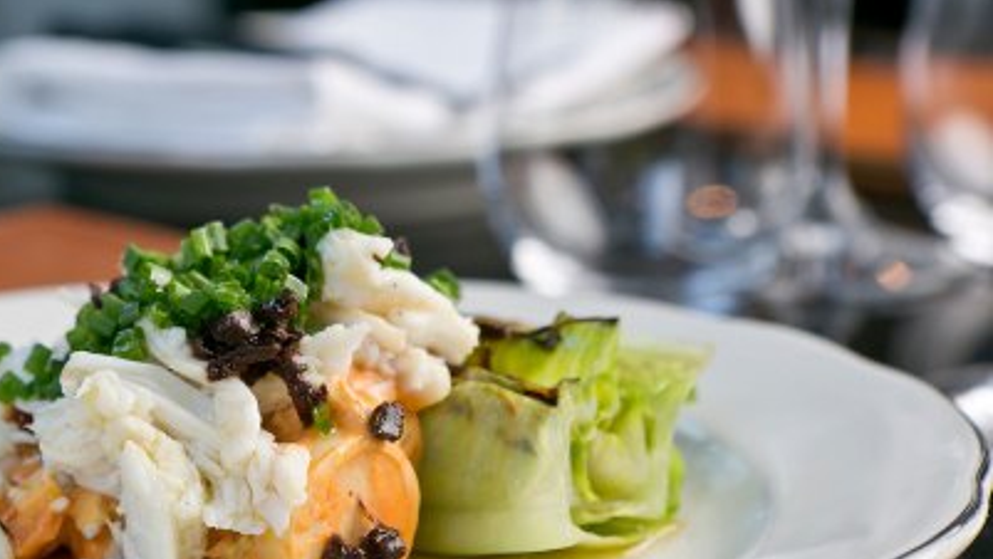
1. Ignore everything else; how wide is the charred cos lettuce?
0.048 meters
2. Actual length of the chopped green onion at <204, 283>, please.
0.075 meters
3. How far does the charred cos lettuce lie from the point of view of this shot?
0.666 meters
